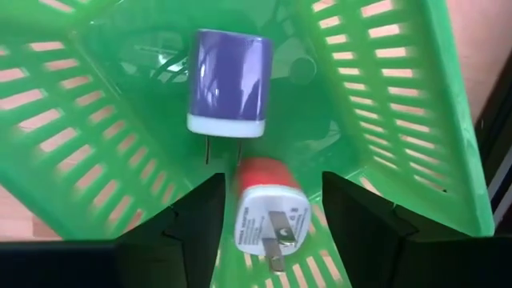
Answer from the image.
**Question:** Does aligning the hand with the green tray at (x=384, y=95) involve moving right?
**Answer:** Yes

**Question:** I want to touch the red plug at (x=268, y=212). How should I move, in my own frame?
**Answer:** 0.5 centimeters to the left, then 0.5 centimeters down, then 1.0 centimeters back

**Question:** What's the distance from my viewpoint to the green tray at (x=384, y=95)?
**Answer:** 9.9 centimeters

